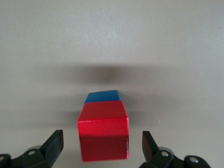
Operator: Determine the distance from the blue block at pixel 102,96 to the red block at pixel 103,131.
Robot: Roughly 0.076 m.
Operator: Determine the distance from point 110,162 to point 18,8.
Robot: Roughly 0.295 m.
Operator: Determine the distance from point 56,88 to point 74,62.
Robot: Roughly 0.052 m.
Operator: Determine the distance from point 95,37 to point 139,16.
Robot: Roughly 0.072 m.
Operator: distance camera the red block at pixel 103,131
Robot: Roughly 0.129 m.
Operator: How far away does point 18,8 sit from the point where this was shot?
Robot: Roughly 0.189 m.
Operator: Depth estimate for the blue block at pixel 102,96, please.
Robot: Roughly 0.199 m.
